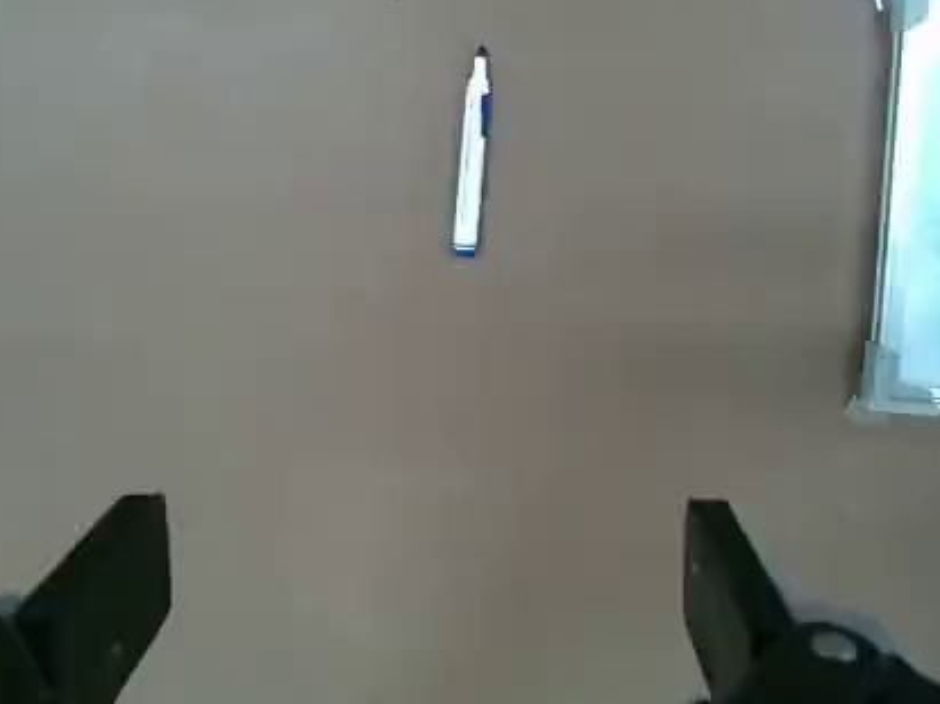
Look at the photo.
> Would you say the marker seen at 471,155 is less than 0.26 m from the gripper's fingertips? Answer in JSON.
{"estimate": false}
